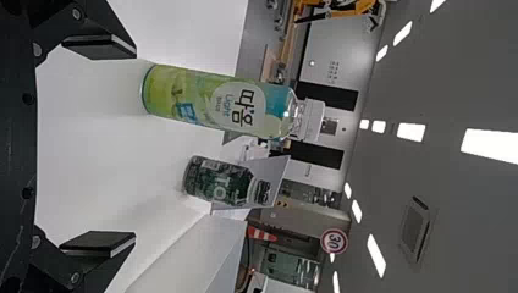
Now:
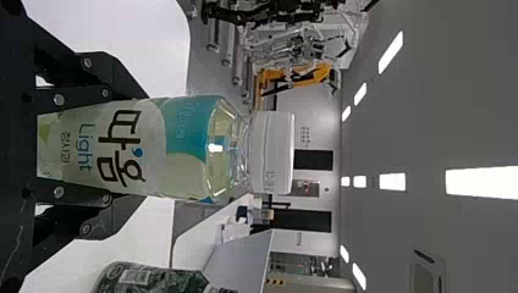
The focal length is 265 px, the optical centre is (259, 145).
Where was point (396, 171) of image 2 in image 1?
[417, 122]
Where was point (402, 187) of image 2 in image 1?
[419, 138]
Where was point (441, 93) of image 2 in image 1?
[492, 45]
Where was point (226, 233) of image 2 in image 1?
[249, 153]
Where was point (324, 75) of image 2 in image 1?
[367, 6]
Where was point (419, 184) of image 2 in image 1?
[436, 138]
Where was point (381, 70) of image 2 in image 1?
[433, 8]
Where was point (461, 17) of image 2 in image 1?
out of view
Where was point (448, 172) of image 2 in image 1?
[469, 131]
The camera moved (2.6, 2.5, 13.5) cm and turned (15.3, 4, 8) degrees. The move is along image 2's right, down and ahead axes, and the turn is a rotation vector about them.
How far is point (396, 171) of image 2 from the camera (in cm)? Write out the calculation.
Match in image 1: (417, 122)
Lens distortion: small
Corrected for the turn = (417, 122) rotated by (-15.3, -4, -8) degrees = (393, 173)
Disparity in x = 393 − 396 = -3 px, too small to triangulate
Estimated depth ≈ 463.4 cm
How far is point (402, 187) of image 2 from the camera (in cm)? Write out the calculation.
Match in image 1: (419, 138)
Lens distortion: small
Corrected for the turn = (419, 138) rotated by (-15.3, -4, -8) degrees = (400, 188)
Disparity in x = 400 − 402 = -2 px, too small to triangulate
Estimated depth ≈ 431.1 cm
